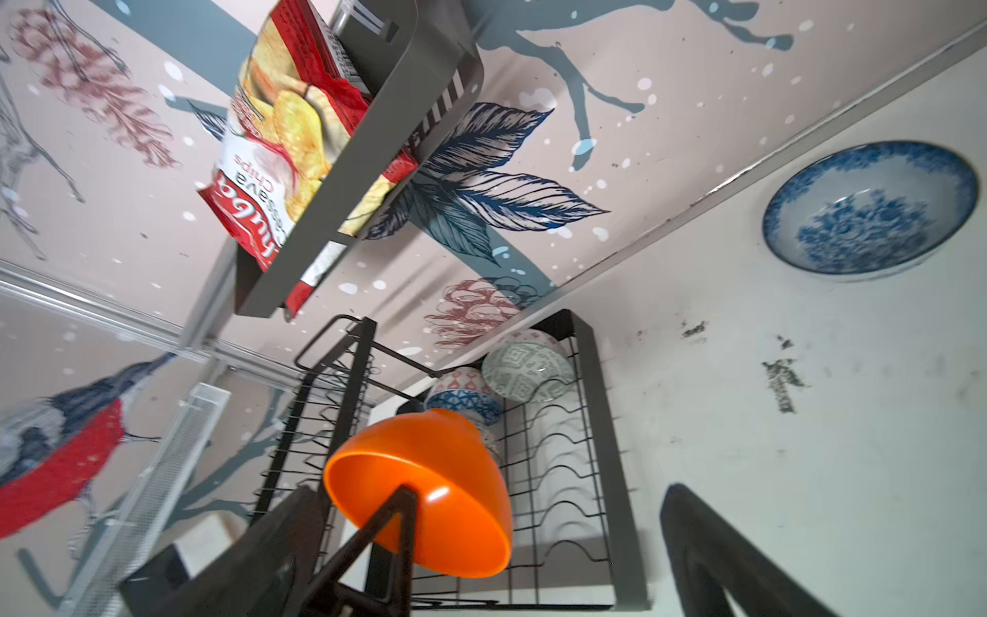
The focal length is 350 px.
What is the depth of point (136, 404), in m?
0.647
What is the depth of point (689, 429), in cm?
34.9
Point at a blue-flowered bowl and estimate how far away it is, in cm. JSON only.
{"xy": [870, 214], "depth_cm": 30.6}
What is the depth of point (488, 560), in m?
0.221
